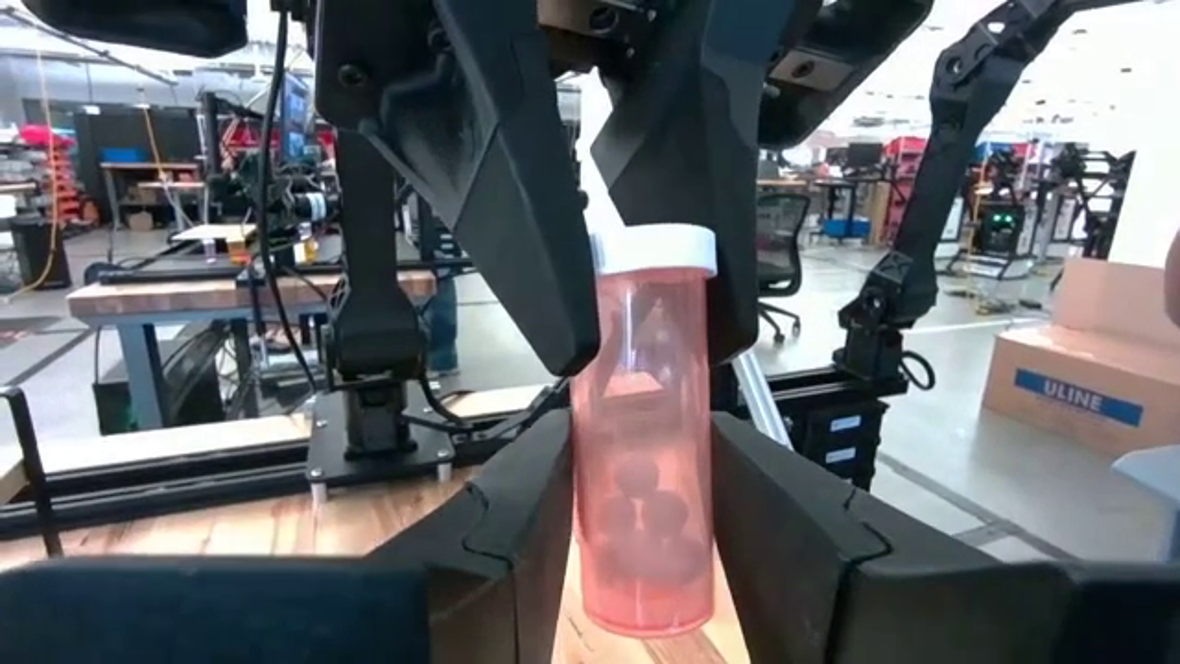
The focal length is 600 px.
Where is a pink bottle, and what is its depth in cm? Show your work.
Pixel: (640, 388)
Edges: (574, 431), (708, 431)
Span in the image = 708 - 574 = 134 px
Actual span ≈ 2.2 cm
Distance = focal length × actual span / span in the image = 600 × 2.2 / 134 = 9.9 cm
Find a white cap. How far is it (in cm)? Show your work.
Pixel: (660, 246)
Edges: (592, 248), (714, 250)
Span in the image = √((714 - 592)² + (250 - 248)²) = 122 px
Actual span ≈ 2.0 cm
Distance = focal length × actual span / span in the image = 600 × 2.0 / 122 = 9.8 cm
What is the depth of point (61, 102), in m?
4.59
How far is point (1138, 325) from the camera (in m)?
2.82
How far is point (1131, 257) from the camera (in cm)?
286.1
